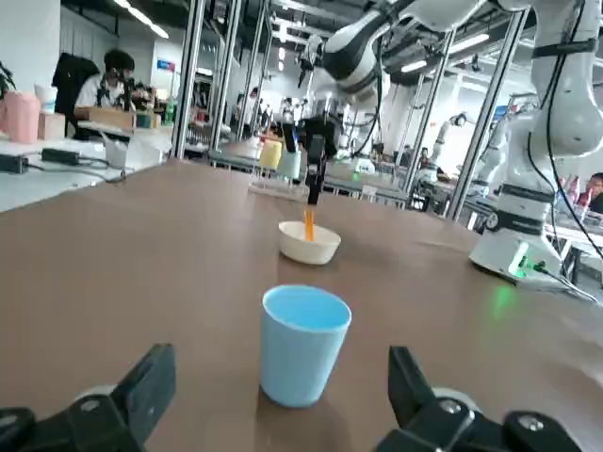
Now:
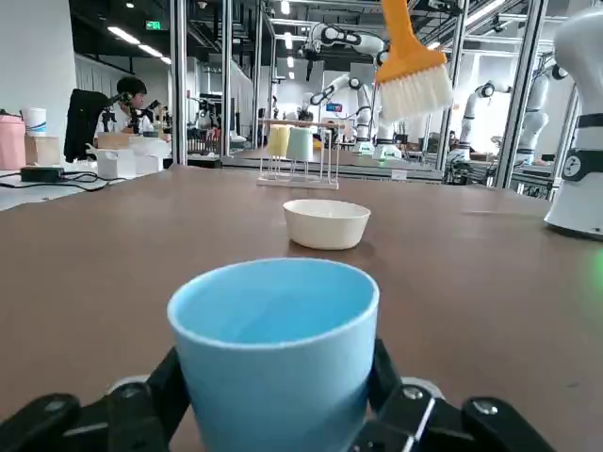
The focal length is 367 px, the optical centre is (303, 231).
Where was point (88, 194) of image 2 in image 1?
[108, 185]
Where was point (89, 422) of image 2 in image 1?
on the gripper
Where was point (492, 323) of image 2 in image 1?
[405, 328]
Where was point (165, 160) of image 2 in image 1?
[165, 153]
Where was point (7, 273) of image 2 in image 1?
[92, 258]
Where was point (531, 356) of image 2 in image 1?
[421, 348]
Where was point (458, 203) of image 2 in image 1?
[411, 231]
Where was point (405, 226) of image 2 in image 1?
[365, 249]
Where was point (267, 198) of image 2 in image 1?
[257, 205]
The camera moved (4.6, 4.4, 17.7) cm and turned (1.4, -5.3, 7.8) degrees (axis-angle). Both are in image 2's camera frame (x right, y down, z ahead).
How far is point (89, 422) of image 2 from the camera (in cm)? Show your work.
Match in image 1: it moves with the camera, so can't triangulate
Depth by eye ~ 9.7 cm
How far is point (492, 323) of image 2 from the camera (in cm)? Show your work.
Match in image 1: (405, 328)
Lens distortion: small
Corrected for the turn = (405, 328) rotated by (-1.4, 5.3, -7.8) degrees = (457, 323)
Parallax in x = 457 - 492 = -35 px
Pixels from centre = 457 - 303 = 154 px
Depth = (focal length * move right - pixels from centre * move ahead) / parallax = (367 * 4.6 - 154 * 17.7) / (-35) = (1688.2 - 2725.8) / (-35) = -1037.6 / (-35) = 29.6 cm
